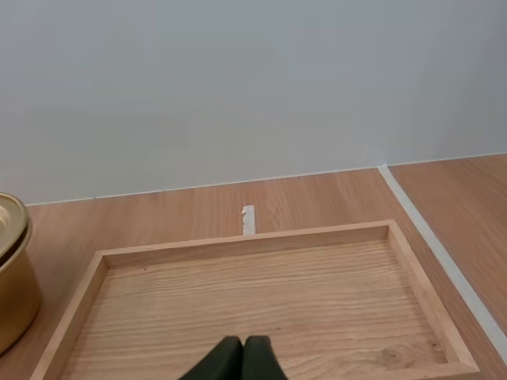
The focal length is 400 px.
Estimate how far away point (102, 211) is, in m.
0.444
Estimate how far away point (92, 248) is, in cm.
38.5
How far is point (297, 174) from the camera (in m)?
0.477
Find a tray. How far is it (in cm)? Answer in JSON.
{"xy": [257, 303], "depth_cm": 29.5}
